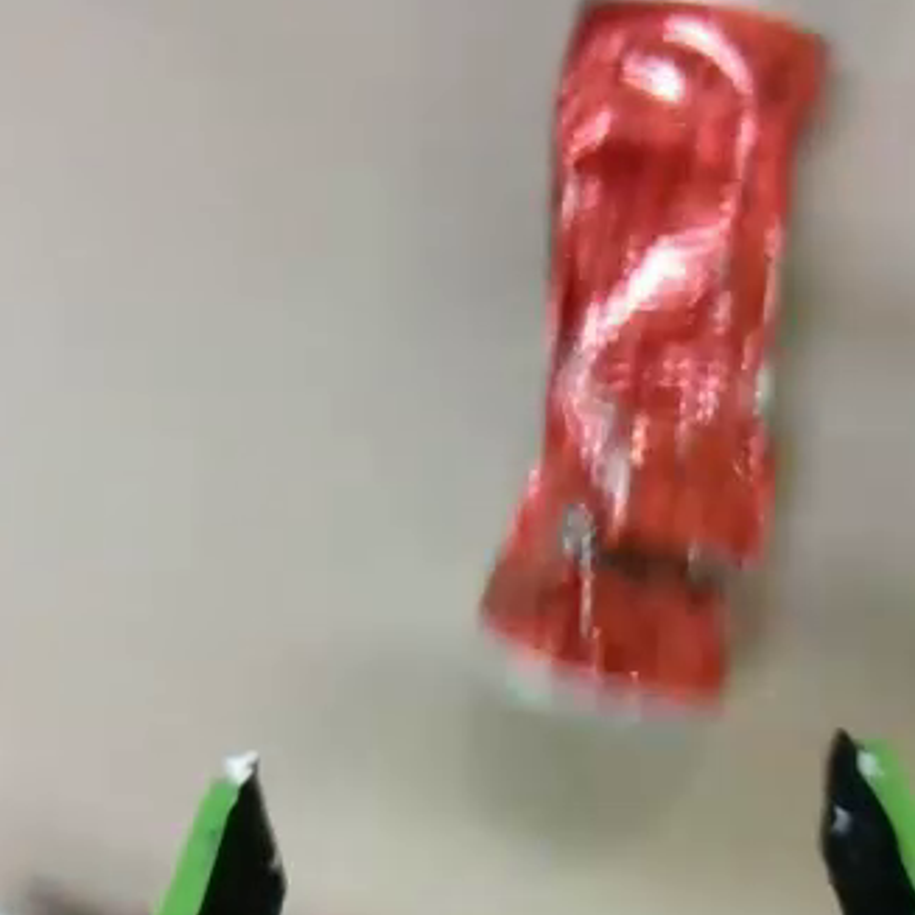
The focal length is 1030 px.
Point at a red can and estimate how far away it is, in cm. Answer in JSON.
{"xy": [689, 90], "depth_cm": 15.8}
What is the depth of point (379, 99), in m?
0.225
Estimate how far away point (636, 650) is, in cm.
17.2
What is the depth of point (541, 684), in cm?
22.3
